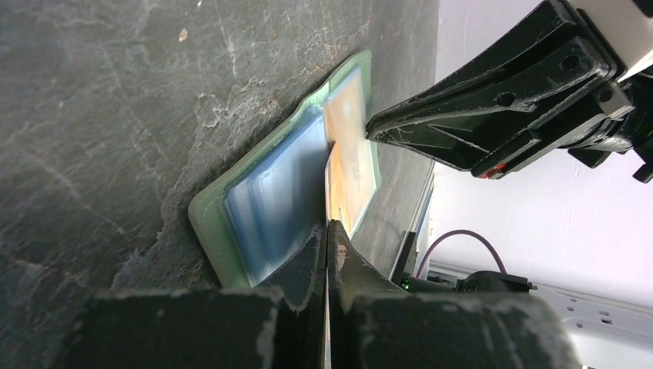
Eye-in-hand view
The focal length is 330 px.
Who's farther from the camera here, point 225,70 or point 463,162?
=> point 463,162
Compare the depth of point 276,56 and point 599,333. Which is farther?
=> point 599,333
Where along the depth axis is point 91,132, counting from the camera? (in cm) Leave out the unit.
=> 7.3
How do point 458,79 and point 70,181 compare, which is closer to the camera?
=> point 70,181
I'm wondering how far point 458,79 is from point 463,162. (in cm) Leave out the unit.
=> 6.1
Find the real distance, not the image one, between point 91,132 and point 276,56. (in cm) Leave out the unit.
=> 7.7
